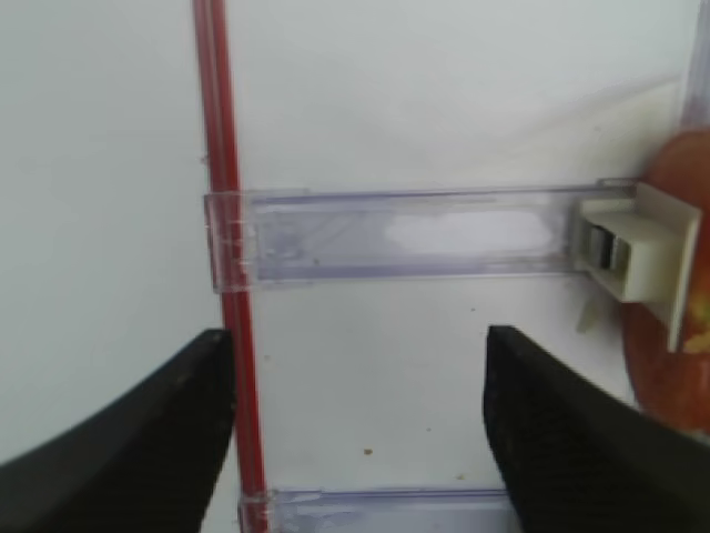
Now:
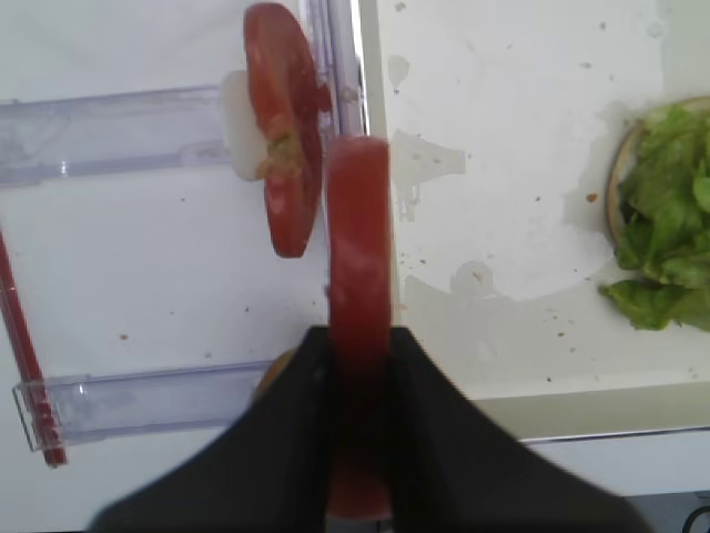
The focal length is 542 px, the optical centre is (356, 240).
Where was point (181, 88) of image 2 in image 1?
[503, 189]
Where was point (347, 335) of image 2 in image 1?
moved
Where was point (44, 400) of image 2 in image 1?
[265, 515]
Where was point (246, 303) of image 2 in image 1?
hidden
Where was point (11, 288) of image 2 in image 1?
[252, 392]
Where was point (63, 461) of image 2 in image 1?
out of view
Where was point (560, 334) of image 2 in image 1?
out of view
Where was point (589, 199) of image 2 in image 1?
out of view
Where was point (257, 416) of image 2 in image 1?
on the gripper
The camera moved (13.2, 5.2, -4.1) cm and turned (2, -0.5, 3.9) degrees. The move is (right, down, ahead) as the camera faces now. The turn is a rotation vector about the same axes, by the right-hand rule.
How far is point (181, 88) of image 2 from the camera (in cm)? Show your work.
Match in image 1: (503, 189)
Lens distortion: small
Corrected for the turn = (503, 189) rotated by (-2, 0.5, -3.9) degrees = (504, 198)
Shift in x = 504 − 181 = 323 px
Pixels from centre = 504 − 356 = 148 px
Depth = (focal length × move right − pixels from centre × move ahead) / shift = (542 × 13.2 − 148 × (-4.1)) / 323 = (7154.4 − (-606.8)) / 323 = 7761.2 / 323 = 24.0 cm
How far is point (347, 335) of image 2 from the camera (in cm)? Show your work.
Match in image 1: it moved, so can't triangulate
Depth ≈ 10.6 cm
